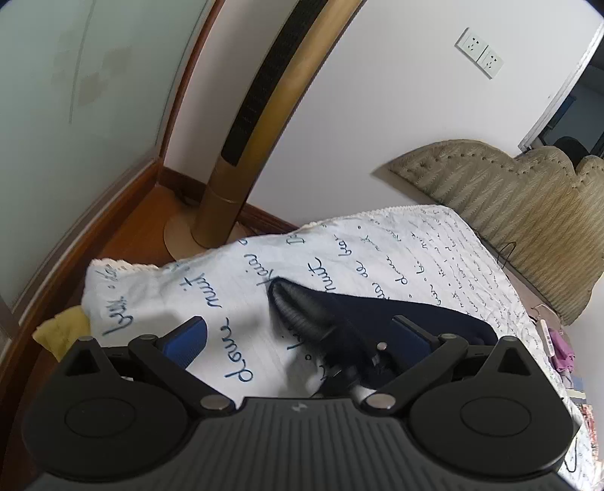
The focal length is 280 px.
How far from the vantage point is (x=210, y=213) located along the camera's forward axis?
840mm

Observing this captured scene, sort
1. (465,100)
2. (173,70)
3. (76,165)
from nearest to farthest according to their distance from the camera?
1. (76,165)
2. (173,70)
3. (465,100)

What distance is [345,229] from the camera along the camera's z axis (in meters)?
0.390

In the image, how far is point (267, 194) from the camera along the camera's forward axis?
105.3cm

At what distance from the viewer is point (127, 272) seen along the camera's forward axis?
206 millimetres

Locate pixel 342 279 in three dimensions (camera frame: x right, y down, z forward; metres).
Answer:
(0.050, 0.033, 0.313)

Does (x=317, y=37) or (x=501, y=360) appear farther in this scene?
(x=317, y=37)

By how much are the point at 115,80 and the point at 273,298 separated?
558 mm

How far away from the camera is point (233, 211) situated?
2.760ft

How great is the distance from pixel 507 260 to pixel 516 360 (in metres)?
1.365

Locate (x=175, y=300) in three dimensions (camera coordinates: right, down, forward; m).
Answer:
(-0.085, 0.035, 0.182)

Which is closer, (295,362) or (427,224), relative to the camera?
(295,362)

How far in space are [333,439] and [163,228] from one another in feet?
3.303

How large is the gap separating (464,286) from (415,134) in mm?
557

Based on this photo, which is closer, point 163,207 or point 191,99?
point 191,99

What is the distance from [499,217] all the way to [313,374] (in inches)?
43.61

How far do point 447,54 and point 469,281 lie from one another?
0.688 m

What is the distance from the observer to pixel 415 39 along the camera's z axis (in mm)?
616

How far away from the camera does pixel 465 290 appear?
1.656 feet

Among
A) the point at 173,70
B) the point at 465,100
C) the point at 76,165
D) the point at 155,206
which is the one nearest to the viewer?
the point at 76,165

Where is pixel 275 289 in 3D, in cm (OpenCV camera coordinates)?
(-1.8, 3.3, 23.2)

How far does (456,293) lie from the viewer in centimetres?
45.5

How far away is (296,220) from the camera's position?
1119mm
